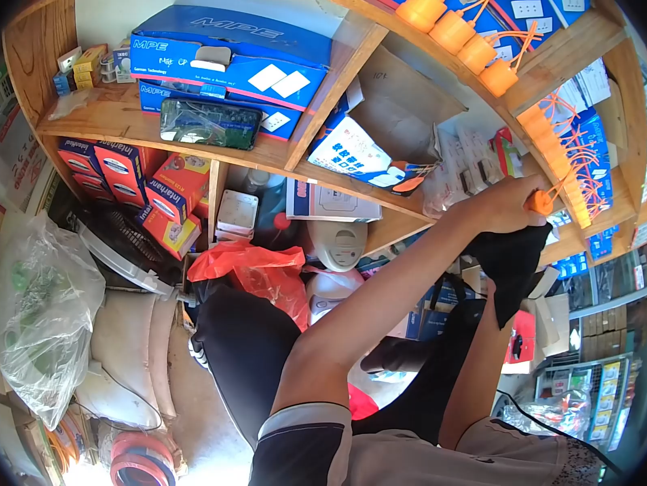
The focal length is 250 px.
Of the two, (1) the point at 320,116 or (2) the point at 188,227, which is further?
(2) the point at 188,227

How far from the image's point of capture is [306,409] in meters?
0.170

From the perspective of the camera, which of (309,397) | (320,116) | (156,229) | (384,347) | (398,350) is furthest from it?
(384,347)

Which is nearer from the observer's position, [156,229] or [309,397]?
[309,397]

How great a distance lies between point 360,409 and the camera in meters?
0.543

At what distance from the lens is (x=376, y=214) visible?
610 mm

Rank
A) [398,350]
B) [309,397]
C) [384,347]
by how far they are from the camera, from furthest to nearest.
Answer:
1. [384,347]
2. [398,350]
3. [309,397]

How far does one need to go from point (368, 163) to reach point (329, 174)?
0.091 metres

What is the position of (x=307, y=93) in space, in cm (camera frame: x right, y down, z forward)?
(-2.2, -21.8, 31.7)

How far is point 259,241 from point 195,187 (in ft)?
0.844

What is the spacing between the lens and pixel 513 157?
1.534ft

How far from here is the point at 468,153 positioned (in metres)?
0.439

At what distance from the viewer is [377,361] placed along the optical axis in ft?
2.578

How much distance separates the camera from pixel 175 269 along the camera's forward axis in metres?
0.761

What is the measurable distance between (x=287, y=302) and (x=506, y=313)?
51.0cm

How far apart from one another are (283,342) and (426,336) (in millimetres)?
558

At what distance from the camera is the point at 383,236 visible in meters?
0.765

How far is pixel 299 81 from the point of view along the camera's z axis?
0.291m

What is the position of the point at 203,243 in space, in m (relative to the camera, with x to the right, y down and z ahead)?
(-0.384, 0.002, 0.737)

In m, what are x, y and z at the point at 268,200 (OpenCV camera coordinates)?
(-0.170, -0.130, 0.750)

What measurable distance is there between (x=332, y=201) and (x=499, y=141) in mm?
470

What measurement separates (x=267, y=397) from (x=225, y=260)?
452mm
